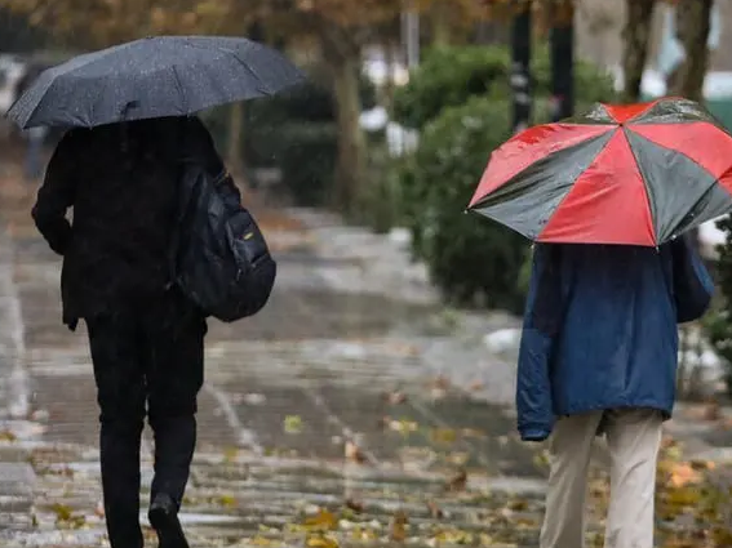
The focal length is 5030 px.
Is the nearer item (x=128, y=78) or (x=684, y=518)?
(x=128, y=78)

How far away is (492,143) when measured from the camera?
45.2 meters

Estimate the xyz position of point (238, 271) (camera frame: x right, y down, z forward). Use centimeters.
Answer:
(-42, -1, 1662)

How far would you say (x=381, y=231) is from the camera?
218ft

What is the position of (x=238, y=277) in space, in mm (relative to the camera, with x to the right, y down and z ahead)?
(-421, 13, 16608)

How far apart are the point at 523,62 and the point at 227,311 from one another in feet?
77.3

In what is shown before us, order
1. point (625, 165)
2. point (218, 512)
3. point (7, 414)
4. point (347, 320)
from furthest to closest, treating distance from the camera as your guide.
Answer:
point (347, 320) > point (7, 414) > point (218, 512) > point (625, 165)

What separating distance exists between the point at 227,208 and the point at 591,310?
56.7 inches

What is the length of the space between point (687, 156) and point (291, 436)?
11.5 meters

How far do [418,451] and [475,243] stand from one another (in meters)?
17.2

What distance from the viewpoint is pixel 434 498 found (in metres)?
23.3

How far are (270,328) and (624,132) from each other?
2425 cm

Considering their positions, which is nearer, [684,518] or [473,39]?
[684,518]

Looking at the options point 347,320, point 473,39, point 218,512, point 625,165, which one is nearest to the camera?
point 625,165

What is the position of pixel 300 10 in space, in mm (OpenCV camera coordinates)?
(-896, -3580, 68415)

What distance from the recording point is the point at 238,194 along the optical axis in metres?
17.6

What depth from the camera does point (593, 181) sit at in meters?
15.9

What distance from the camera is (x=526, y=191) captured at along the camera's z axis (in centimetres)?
1618

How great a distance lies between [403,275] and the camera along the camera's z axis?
174 ft

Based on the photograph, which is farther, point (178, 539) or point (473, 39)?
point (473, 39)

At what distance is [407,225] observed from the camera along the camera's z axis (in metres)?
50.4

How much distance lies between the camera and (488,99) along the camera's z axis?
158 feet

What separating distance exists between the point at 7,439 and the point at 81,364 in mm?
8098
